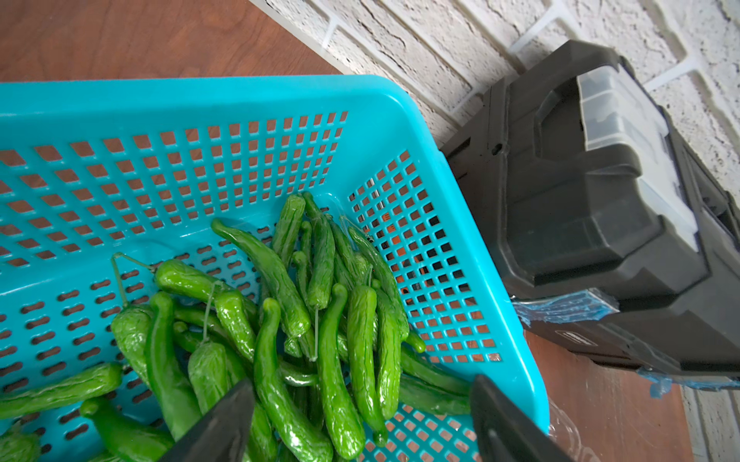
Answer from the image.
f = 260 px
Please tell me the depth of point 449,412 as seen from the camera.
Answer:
0.192 metres
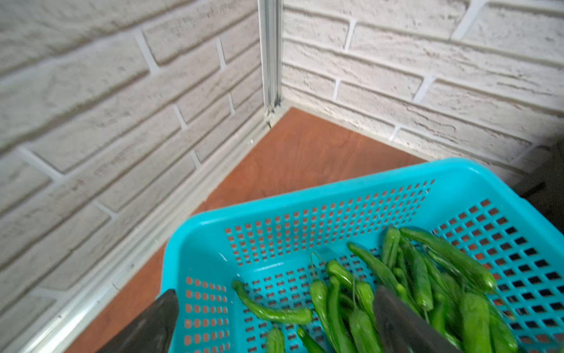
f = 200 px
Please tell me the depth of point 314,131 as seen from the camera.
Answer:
0.411 metres
